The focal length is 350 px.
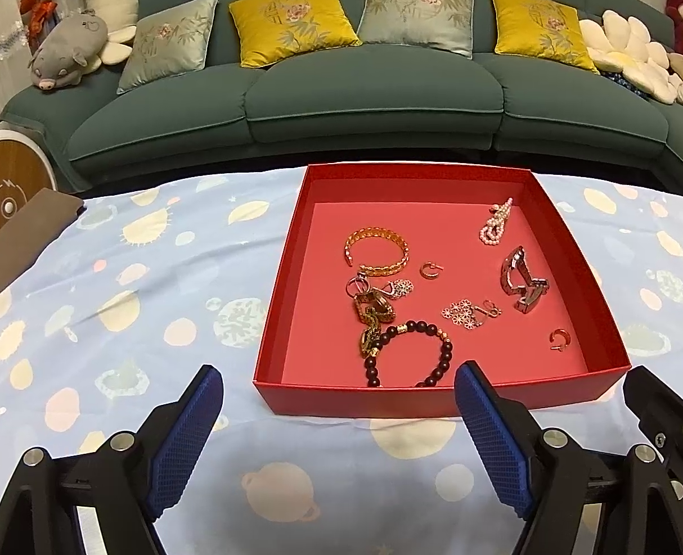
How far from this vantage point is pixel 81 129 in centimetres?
88.5

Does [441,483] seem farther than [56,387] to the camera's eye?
No

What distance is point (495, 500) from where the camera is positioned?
0.17m

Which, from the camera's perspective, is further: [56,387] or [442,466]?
[56,387]

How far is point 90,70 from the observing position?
91.1 cm

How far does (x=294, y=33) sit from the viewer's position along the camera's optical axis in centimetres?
97.0

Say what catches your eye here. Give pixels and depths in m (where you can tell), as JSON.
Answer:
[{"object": "red tray", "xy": [277, 306], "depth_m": 0.234}, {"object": "dark bead bracelet", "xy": [409, 353]}, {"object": "flower pendant", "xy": [468, 312], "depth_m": 0.264}, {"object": "gold bangle", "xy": [376, 252]}, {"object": "silver watch", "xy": [522, 279], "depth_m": 0.283}, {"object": "green sofa", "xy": [373, 92], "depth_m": 0.804}]

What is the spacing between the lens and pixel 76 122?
90.4cm

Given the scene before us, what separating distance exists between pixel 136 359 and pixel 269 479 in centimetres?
15.2

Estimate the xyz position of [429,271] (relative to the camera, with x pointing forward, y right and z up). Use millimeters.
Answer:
(300, 77, 5)

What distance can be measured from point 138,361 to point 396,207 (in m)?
0.29

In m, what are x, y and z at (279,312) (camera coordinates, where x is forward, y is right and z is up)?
(0.241, -0.043, -0.024)

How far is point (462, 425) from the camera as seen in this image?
20.3 cm

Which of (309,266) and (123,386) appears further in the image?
(309,266)

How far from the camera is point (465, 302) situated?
0.27m

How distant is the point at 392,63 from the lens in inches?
33.96

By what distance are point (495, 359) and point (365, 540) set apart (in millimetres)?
154

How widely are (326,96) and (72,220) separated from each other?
0.67m
